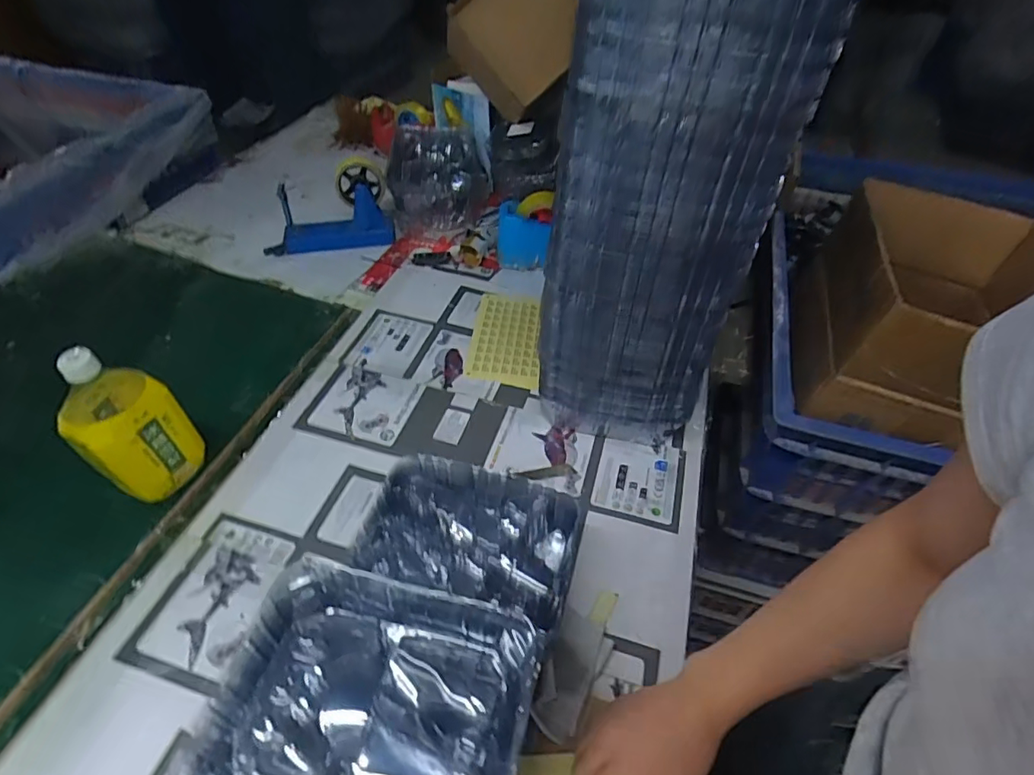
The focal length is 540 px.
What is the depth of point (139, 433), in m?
0.569
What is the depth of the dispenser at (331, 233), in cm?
99.4
